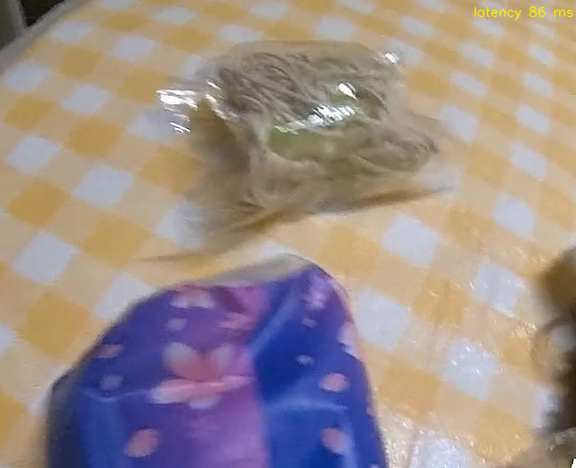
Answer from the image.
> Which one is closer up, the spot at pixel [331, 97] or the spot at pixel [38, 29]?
spot at pixel [331, 97]
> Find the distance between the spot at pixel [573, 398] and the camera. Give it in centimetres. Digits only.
17.8
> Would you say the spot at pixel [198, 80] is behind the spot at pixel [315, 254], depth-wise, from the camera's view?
yes
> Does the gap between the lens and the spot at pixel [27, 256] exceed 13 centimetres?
yes
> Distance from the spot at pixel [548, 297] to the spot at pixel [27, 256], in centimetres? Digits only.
21.0
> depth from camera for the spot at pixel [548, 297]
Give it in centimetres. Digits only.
20.1
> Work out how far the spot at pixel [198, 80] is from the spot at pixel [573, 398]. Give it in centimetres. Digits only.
21.5
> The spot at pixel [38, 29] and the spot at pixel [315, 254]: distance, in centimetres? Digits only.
22.6
